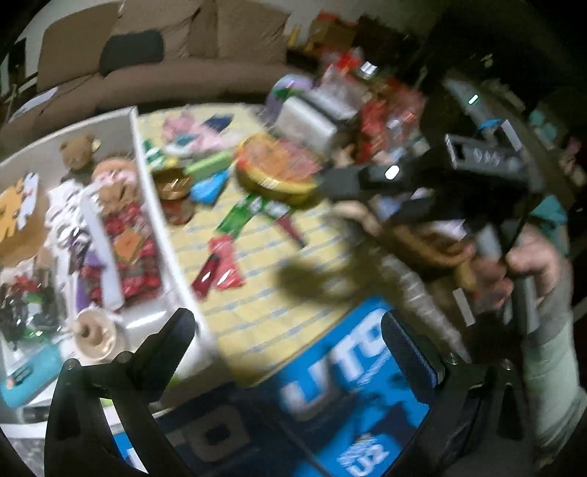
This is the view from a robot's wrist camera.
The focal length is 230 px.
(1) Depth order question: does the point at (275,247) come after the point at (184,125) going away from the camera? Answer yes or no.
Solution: No.
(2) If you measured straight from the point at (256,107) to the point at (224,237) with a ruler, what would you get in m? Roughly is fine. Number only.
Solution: 0.50
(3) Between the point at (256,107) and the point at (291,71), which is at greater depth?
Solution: point at (291,71)
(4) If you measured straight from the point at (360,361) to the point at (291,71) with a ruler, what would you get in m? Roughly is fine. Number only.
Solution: 1.48
